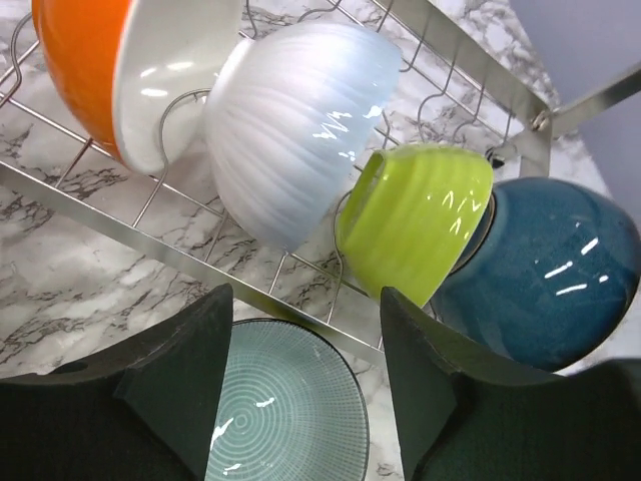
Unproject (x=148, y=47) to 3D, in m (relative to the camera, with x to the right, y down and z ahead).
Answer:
(-0.085, -0.096, 0.188)

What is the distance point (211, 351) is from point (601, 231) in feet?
0.608

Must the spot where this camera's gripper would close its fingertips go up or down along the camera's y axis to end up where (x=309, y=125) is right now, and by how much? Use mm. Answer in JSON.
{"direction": "up", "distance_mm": 64}

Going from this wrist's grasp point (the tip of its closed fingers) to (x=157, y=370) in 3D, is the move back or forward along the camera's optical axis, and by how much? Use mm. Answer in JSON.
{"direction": "back", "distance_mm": 68}

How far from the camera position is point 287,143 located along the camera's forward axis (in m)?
0.151

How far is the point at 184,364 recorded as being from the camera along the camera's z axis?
3.77 inches

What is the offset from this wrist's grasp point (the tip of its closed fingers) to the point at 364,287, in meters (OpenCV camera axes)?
(0.029, 0.004, 0.068)

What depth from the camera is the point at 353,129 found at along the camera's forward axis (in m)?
0.148

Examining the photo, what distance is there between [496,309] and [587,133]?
48.1 cm

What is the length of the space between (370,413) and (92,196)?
23.3 cm

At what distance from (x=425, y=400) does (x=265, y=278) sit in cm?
19.9

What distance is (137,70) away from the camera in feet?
0.616

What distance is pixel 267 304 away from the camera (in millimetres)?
211

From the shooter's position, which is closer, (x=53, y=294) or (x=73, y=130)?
(x=53, y=294)

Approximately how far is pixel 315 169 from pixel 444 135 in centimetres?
29.1

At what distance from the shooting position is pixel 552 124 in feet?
1.186

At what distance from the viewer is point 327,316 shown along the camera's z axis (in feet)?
0.935

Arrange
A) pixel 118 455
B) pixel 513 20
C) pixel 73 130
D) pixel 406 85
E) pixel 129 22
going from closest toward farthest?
pixel 118 455, pixel 129 22, pixel 73 130, pixel 406 85, pixel 513 20

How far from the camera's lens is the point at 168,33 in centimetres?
19.4

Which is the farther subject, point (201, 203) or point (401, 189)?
point (201, 203)

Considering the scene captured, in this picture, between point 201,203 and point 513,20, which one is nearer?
point 201,203

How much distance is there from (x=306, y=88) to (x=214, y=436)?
19.0 centimetres

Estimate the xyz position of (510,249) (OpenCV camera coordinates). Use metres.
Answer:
(0.090, 0.002, 0.188)

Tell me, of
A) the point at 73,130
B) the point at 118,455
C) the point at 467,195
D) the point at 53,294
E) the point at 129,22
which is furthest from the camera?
the point at 73,130

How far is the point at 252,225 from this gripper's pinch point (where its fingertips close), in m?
0.043

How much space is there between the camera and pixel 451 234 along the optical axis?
0.185m

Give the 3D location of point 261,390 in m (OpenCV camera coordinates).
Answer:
(-0.036, 0.083, 0.225)
